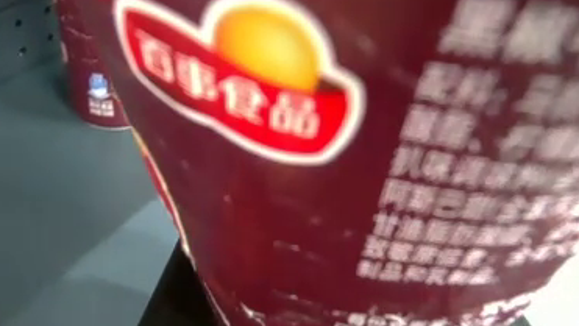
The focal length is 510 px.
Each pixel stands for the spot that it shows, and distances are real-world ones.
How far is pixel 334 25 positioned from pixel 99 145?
34.5 centimetres

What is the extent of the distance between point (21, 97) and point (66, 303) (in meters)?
0.165

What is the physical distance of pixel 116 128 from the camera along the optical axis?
358 mm

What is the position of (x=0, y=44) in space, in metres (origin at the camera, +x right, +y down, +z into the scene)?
(-0.195, -0.080, 0.341)

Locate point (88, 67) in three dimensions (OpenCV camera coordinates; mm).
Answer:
(-127, -60, 319)

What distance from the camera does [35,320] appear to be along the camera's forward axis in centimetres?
25.7

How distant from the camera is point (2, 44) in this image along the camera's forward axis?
0.342 m

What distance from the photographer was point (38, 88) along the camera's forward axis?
0.365 meters

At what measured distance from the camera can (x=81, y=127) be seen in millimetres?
355

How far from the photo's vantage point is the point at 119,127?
359 mm

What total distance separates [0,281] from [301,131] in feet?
0.930

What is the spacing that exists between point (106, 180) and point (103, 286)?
7.9cm

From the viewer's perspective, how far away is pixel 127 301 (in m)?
0.280

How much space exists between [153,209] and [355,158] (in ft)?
1.008

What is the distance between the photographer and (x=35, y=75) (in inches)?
14.64

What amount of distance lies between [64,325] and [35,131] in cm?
14.4

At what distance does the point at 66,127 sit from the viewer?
35.1 cm

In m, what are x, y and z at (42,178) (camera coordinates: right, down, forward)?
(-0.156, 0.010, 0.317)
